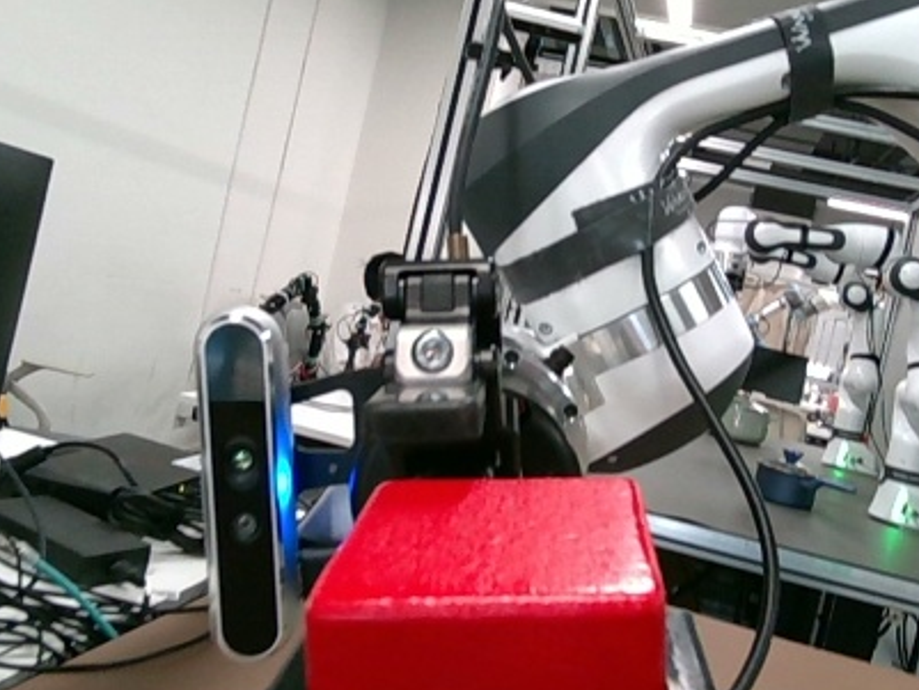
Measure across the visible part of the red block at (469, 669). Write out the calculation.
Actual span ~ 4.9 cm
Opposite edges: (305, 669), (665, 669)
Apparent span = 665 - 305 = 360 px
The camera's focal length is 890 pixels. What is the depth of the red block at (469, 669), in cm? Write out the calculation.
Distance = focal length * actual span / apparent span = 890 * 4.9 / 360 = 12.1 cm
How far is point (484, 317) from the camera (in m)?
0.21
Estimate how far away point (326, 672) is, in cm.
12.0
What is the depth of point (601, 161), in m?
0.42
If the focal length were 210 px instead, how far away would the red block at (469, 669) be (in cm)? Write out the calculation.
Distance = focal length * actual span / apparent span = 210 * 4.9 / 360 = 2.9 cm
